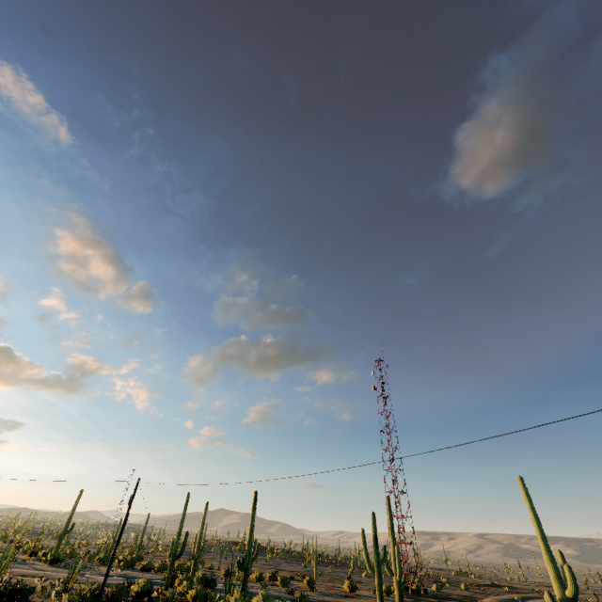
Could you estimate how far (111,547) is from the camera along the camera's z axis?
62938 mm

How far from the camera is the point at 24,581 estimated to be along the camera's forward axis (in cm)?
3138

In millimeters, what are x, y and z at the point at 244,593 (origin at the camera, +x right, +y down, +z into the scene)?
(-4919, 25243, 26016)

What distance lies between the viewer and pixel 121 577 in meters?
43.6

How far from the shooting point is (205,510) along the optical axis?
43.6 meters

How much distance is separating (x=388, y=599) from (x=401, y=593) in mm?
38529

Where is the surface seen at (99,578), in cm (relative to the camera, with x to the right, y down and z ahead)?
(-2631, 3624, 3925)

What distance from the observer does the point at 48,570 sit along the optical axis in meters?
43.3

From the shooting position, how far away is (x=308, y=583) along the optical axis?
54.2 meters

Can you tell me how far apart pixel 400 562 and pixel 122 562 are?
55.8 m

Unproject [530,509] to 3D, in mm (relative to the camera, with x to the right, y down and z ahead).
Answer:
(16117, 14601, 21094)

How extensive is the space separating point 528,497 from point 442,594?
72954 mm

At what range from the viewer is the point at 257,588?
4672 centimetres

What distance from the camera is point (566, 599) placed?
59.3ft

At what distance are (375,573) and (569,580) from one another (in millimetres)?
14066

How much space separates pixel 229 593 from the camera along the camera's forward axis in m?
27.3
